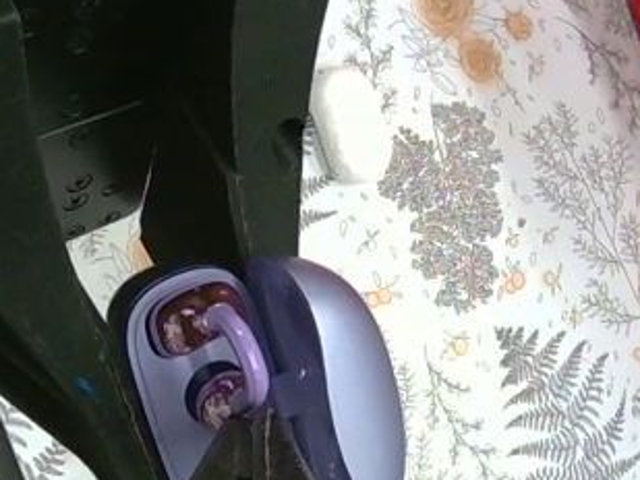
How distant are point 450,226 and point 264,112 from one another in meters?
0.38

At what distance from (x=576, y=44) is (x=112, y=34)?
0.48m

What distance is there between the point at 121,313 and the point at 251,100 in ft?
0.15

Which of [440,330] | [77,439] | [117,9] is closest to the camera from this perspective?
[117,9]

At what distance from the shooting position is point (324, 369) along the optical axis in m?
0.14

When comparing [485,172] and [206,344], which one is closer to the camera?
[206,344]

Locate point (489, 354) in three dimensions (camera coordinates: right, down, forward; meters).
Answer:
(0.107, 0.074, 0.521)

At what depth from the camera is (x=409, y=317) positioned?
50.2cm

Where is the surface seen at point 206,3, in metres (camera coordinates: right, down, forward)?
(-0.019, -0.039, 0.140)

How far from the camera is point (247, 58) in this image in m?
0.14

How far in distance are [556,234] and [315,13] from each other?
0.43 metres

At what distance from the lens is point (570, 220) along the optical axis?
0.55m

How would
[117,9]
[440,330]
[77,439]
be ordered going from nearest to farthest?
[117,9] < [77,439] < [440,330]

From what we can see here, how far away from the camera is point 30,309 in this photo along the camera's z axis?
0.14 metres

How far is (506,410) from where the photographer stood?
52.1 cm

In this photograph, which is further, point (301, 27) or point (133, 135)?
point (133, 135)

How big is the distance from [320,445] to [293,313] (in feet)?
0.09

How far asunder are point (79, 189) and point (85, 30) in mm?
50

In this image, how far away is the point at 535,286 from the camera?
0.54m

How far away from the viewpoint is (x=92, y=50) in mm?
144

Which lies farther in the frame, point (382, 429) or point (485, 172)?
point (485, 172)

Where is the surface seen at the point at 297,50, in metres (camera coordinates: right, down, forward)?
(-0.004, -0.033, 0.149)

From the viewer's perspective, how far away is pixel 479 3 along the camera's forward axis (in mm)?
545
